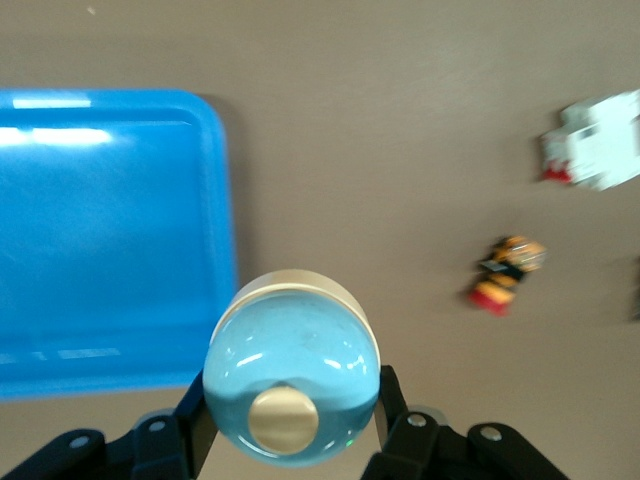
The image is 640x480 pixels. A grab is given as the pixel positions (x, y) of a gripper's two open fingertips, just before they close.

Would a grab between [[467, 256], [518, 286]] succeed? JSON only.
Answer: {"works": true}

